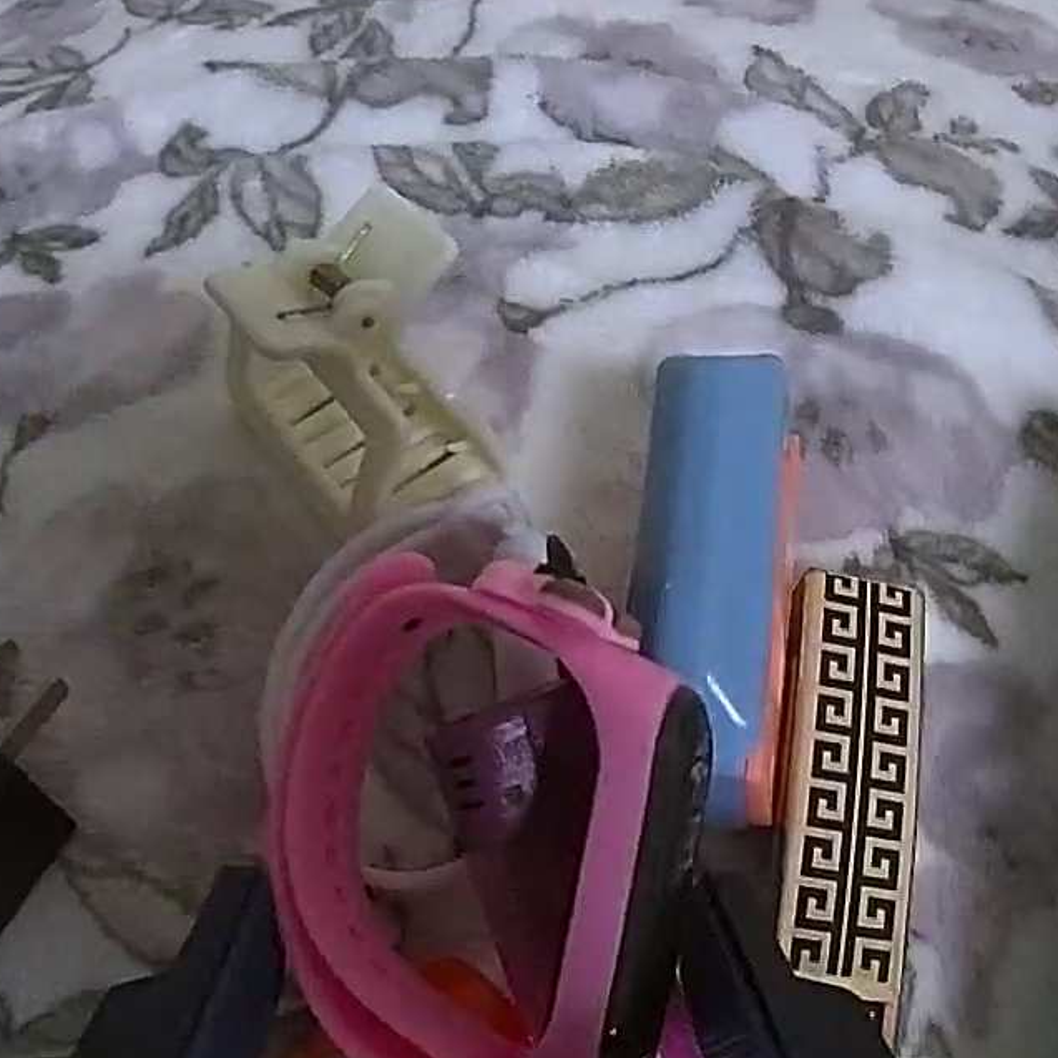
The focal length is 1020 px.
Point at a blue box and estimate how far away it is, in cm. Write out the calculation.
Location: (710, 548)
Edges: (629, 583), (783, 596)
Size in the image = √((783 - 629)² + (596 - 583)²) = 155 px
True size ≈ 2.1 cm
Depth = focal length × true size / size in the image = 1020 × 2.1 / 155 = 13.8 cm
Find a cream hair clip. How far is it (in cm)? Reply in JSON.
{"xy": [346, 386], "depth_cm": 15.1}
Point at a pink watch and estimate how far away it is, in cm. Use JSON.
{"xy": [489, 832], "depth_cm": 11.3}
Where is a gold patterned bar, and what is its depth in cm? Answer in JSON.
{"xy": [852, 784], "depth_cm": 13.7}
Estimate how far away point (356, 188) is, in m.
0.218
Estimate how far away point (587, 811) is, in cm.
10.6
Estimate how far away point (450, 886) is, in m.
0.127
